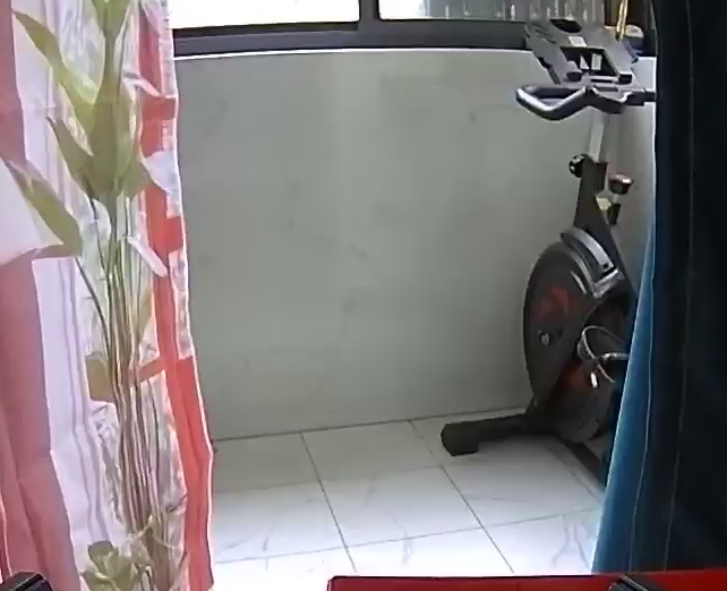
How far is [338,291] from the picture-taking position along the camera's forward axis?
217.8 centimetres

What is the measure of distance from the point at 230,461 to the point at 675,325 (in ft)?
5.346

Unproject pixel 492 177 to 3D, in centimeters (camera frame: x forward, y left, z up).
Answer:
(217.7, -33.3, 31.0)

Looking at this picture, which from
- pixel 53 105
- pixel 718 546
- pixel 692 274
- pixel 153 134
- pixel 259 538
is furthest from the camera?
pixel 259 538

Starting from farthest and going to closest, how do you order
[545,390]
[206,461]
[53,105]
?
[545,390] > [206,461] > [53,105]

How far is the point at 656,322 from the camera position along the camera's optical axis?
0.593m

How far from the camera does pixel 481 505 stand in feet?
6.039

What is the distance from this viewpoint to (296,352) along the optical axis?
7.195ft

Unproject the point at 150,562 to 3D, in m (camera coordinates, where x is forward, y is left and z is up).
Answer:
(0.993, 0.265, -0.328)

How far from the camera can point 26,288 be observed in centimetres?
71.4

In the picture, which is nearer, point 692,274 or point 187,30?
point 692,274

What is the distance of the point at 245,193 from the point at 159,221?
105.1 cm

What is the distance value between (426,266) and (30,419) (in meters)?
1.559

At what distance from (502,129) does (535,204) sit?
0.218 m

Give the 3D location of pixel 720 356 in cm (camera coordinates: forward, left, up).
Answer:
(59.6, -26.8, -4.1)

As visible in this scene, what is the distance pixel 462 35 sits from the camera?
7.066ft

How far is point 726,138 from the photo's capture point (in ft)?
1.812

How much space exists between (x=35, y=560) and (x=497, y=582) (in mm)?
455

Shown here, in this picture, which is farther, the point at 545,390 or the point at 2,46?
the point at 545,390

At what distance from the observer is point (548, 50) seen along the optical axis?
1791 millimetres

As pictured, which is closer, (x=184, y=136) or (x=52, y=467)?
(x=52, y=467)

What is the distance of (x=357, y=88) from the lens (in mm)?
2068

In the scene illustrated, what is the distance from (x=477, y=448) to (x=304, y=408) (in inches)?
18.56
